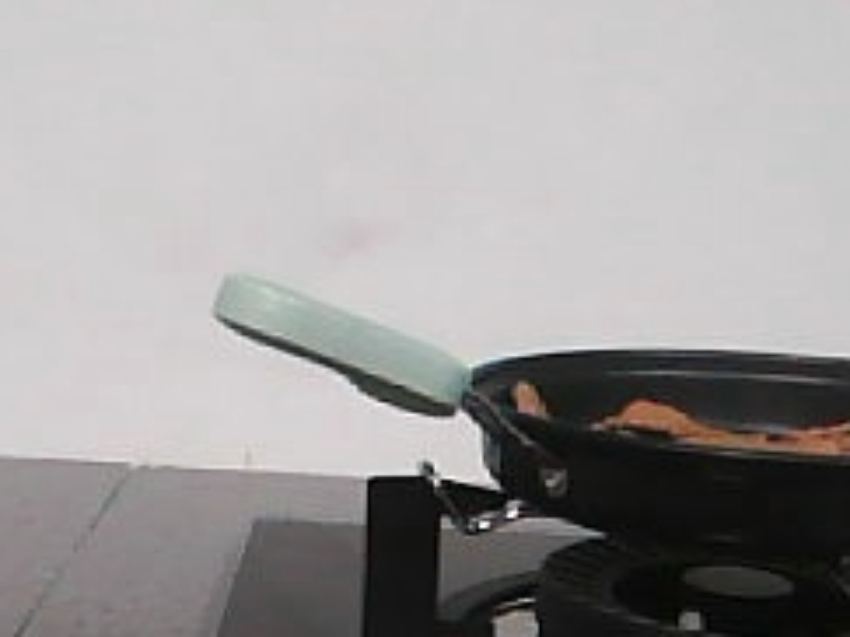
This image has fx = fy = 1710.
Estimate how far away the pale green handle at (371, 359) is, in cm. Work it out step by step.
Real size ≈ 6.0 cm
Edges: (218, 298), (462, 395)
Apparent size = √((462 − 218)² + (395 − 298)²) = 263 px
Distance = focal length × real size / apparent size = 1710 × 6.0 / 263 = 39.0 cm
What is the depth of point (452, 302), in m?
0.725
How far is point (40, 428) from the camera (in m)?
0.744
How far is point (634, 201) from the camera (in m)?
0.709
